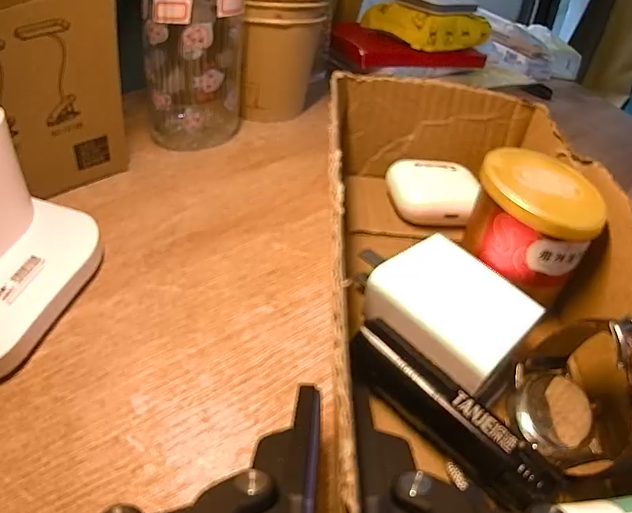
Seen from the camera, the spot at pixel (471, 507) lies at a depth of 6 cm.
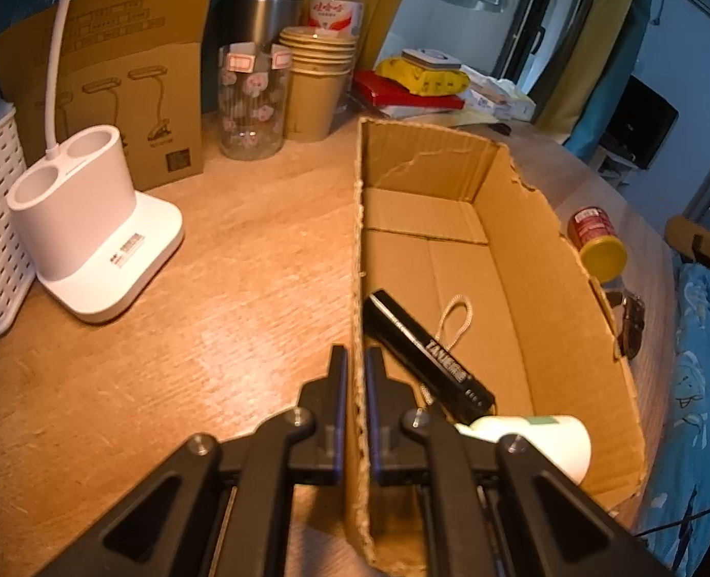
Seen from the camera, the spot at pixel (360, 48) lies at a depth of 37 cm.
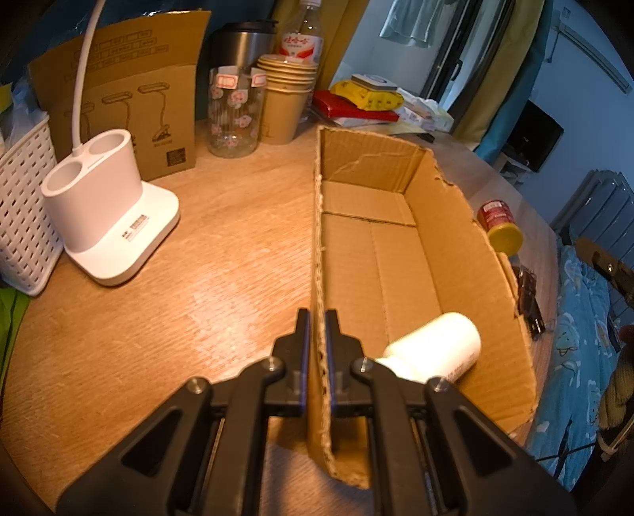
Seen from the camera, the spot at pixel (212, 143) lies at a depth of 24 cm.
